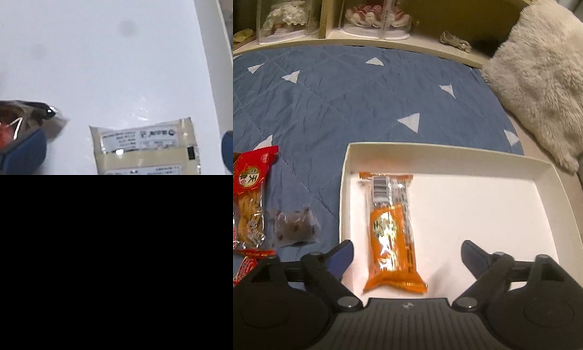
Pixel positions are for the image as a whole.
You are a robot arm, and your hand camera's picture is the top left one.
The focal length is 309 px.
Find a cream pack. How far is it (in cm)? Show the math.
Location: (152, 167)
Edge pixels: (97, 173), (199, 163)
Span in the image = √((199 - 97)² + (173 - 163)²) = 102 px
Actual span ≈ 7.1 cm
Depth = focal length × actual span / span in the image = 309 × 7.1 / 102 = 21.5 cm
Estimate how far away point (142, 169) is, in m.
0.20
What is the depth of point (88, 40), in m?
0.27
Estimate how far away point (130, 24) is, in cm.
27.4
